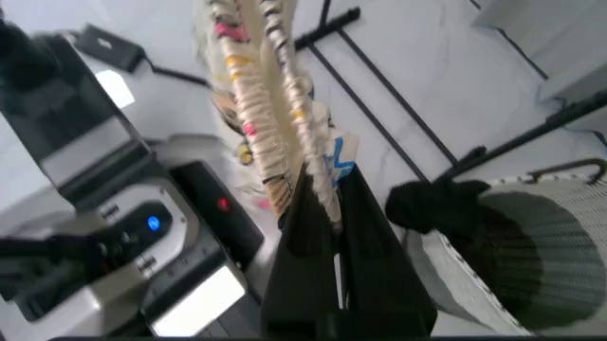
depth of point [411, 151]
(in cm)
109.7 centimeters
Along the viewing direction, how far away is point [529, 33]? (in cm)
120.3 centimeters
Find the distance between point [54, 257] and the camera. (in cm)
35.8 centimeters
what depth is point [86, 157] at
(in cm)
48.9 centimeters
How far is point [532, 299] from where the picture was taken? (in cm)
83.2 centimeters
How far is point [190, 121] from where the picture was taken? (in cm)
102.6 centimeters
